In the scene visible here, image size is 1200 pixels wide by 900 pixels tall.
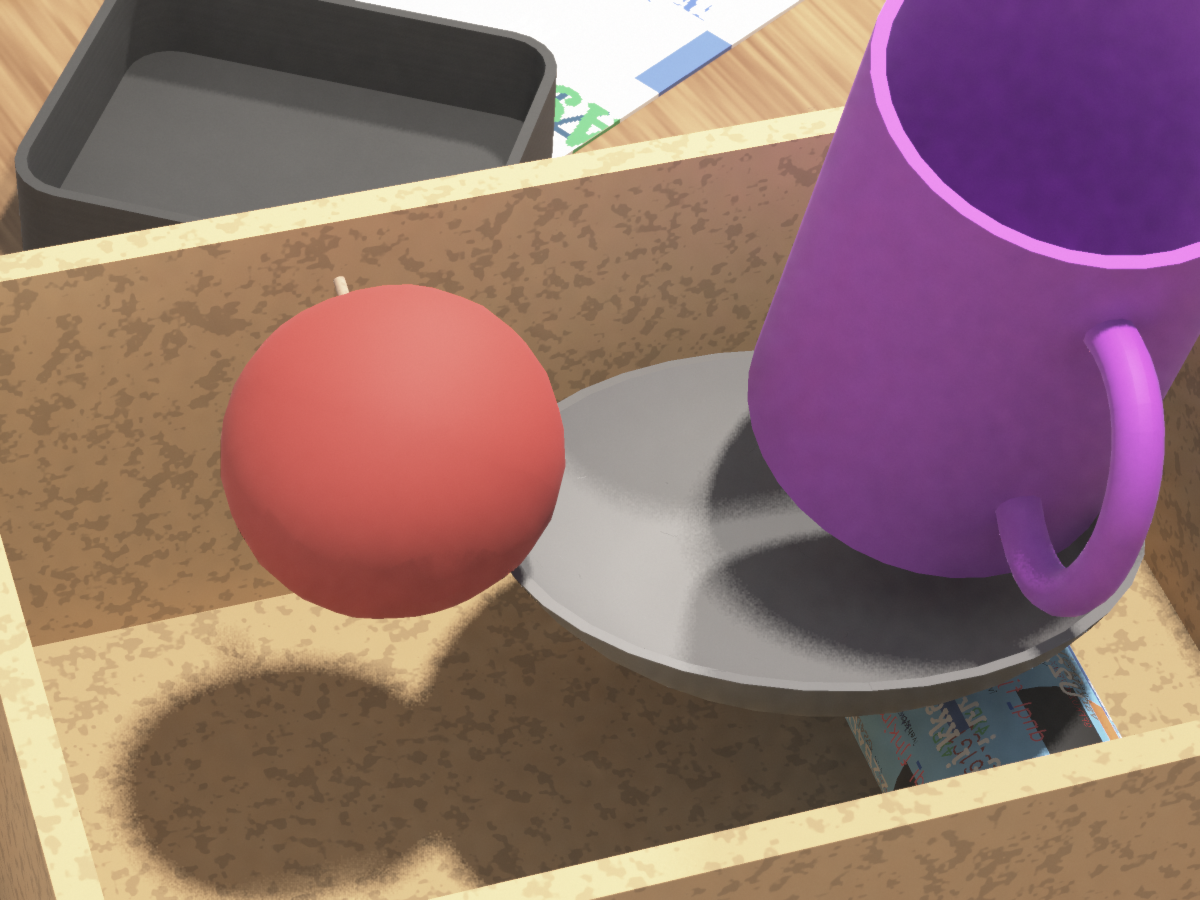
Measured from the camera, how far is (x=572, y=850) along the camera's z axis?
30.45 inches

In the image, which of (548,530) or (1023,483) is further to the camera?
(548,530)

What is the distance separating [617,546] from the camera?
2.496 feet

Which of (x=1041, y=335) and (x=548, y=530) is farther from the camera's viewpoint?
(x=548, y=530)

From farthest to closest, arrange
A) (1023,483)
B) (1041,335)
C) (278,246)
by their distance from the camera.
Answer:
1. (278,246)
2. (1023,483)
3. (1041,335)

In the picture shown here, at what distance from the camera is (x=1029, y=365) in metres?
0.661

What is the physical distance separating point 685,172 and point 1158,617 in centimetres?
17.0

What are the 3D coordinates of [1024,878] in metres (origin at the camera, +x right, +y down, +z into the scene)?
(0.082, 0.083, 0.659)

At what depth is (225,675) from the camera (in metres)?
0.805

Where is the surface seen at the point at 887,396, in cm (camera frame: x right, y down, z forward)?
(5.8, -1.1, 68.4)

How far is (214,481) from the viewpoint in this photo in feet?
2.590

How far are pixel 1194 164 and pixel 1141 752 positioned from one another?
0.129 meters

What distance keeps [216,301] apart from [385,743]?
4.53 inches

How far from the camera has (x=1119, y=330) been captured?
0.647 m

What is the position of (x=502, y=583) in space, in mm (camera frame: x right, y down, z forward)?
(-24, 33, 831)

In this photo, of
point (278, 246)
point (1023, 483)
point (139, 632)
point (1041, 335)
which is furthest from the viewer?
point (139, 632)

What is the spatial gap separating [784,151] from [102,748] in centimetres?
20.9

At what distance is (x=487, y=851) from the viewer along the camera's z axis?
77.2 centimetres

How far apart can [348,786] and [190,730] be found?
41mm

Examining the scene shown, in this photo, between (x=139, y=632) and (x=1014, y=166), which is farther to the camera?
(x=139, y=632)

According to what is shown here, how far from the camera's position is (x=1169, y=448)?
0.820 m

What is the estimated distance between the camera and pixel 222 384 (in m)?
0.769

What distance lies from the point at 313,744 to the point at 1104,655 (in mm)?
193
